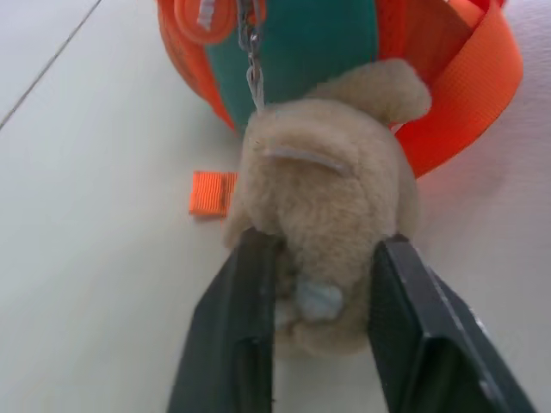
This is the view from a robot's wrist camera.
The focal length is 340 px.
From where this photo was taken, how far away is the tan plush toy at (331, 194)? I need it in m.
approx. 0.076 m

From where this photo was taken, how far away is the spot at (325, 112)? I need it in m.
approx. 0.086 m

From where this photo was taken, how far away is the spot at (240, 302)? I need it in m.
approx. 0.065 m

From where this photo was taken, how far away is the spot at (321, 145)? I need it in m.
approx. 0.076 m

From where this photo was taken, how far away is the spot at (506, 179)? I need it in m.
approx. 0.125 m

From where this photo was taken, how far away is the spot at (467, 77)? I need it in m.
approx. 0.105 m

